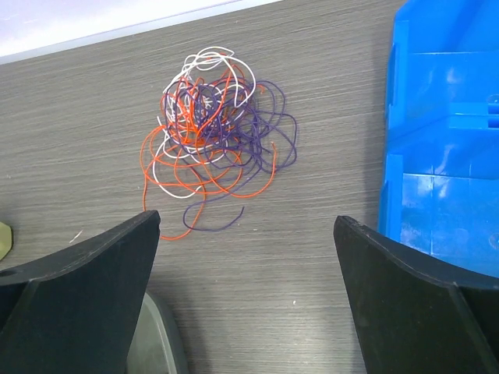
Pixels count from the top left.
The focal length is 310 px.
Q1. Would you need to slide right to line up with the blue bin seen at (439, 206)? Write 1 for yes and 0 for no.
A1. 1

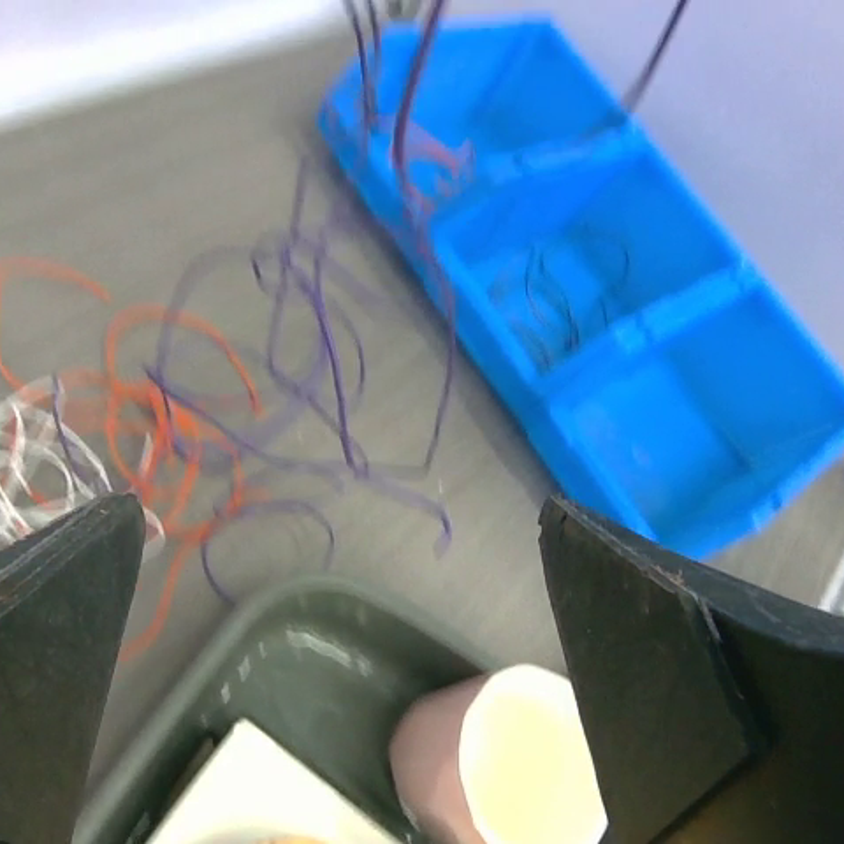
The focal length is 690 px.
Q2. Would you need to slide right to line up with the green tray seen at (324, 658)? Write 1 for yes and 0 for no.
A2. 0

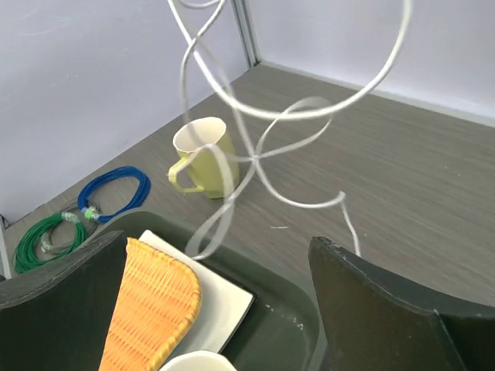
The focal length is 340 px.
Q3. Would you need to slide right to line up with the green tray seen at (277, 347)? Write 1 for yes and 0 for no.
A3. 1

